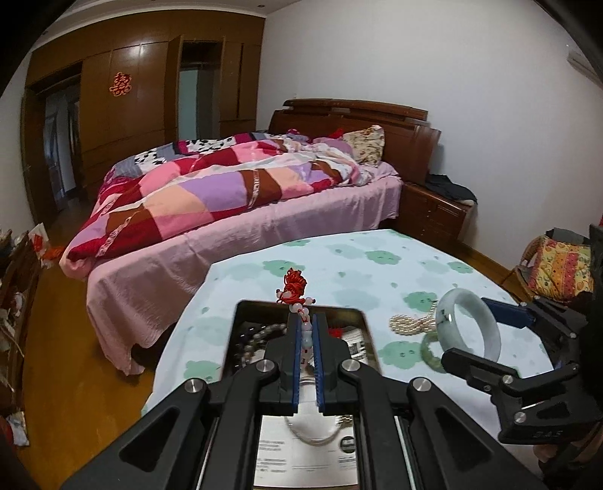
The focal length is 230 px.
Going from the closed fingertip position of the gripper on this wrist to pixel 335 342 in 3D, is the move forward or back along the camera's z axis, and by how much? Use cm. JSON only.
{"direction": "back", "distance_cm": 3.6}

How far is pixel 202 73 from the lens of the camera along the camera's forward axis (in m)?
2.480

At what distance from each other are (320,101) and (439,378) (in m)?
2.548

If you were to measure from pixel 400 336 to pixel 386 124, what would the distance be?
1.863m

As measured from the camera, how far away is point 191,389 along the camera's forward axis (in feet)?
0.201

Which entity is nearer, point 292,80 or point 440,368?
point 440,368

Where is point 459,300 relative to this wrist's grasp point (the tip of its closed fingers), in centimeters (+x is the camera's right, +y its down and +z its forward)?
(12.1, -0.3, 2.0)

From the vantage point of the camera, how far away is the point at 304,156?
1324 millimetres

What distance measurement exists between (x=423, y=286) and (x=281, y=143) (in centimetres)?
145.0

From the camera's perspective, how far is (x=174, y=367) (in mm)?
214

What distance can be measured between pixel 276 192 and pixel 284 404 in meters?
0.985

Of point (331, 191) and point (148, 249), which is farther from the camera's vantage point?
point (331, 191)

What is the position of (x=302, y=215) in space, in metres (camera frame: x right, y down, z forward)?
(-0.007, -0.195, 1.011)

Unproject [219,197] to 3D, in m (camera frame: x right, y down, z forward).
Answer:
(-0.319, -0.234, 0.809)

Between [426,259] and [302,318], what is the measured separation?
389mm

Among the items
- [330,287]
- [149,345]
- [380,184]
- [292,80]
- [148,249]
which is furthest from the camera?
[292,80]

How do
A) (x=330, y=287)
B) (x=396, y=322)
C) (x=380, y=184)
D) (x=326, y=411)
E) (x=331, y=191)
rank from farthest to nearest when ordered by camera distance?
(x=380, y=184)
(x=331, y=191)
(x=330, y=287)
(x=396, y=322)
(x=326, y=411)

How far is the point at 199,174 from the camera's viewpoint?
2.921 ft

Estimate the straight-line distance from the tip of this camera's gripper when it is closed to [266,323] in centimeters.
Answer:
15.2

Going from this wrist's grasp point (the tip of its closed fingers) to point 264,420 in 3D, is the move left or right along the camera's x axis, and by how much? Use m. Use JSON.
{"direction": "left", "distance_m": 0.037}

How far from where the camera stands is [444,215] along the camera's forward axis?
53.44 inches

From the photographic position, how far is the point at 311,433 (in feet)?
0.559

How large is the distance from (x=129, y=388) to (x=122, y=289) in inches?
17.78

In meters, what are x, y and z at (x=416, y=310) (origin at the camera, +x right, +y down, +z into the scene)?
(0.173, 0.077, 0.322)

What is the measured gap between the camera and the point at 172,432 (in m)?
0.044

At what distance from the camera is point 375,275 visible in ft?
1.246

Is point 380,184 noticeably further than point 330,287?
Yes
